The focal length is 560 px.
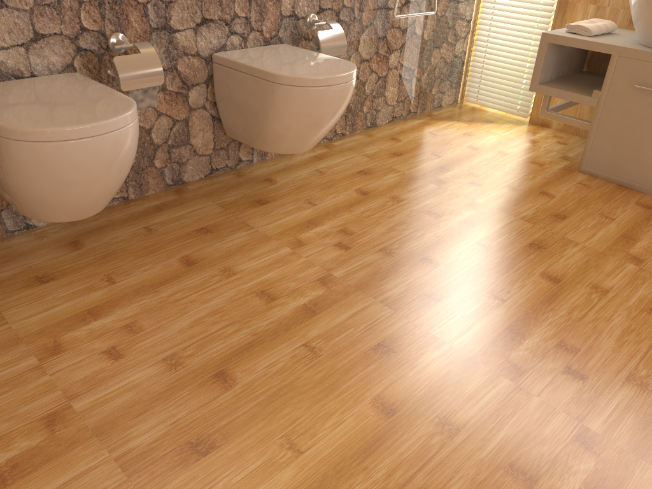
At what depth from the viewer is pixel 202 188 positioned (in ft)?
7.54

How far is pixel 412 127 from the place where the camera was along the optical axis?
3.09 meters

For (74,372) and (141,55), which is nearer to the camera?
(74,372)

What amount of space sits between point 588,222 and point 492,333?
0.90m

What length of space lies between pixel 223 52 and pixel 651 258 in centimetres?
173

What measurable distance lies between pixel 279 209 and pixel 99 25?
866 millimetres

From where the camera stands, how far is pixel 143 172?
84.0 inches

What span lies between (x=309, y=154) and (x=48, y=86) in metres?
1.26

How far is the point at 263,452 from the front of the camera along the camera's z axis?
119cm

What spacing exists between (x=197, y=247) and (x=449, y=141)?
1585mm

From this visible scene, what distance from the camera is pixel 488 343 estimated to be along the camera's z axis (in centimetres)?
154

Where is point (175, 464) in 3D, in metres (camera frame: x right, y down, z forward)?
(-0.31, 0.45, 1.16)

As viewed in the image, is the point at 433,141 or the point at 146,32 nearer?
the point at 146,32

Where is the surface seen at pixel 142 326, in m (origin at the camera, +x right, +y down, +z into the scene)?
(-0.50, 0.22, 1.53)

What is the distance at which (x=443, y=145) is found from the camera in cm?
287

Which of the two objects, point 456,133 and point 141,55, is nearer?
point 141,55

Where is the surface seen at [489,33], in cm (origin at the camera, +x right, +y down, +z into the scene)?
(95, -123, 328)

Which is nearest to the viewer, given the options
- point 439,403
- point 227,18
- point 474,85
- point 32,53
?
point 439,403

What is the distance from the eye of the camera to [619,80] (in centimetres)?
240

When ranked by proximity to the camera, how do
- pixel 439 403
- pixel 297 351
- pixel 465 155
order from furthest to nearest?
1. pixel 465 155
2. pixel 297 351
3. pixel 439 403

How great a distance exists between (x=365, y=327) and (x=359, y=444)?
404 mm

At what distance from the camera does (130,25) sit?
1878mm

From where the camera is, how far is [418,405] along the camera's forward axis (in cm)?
133
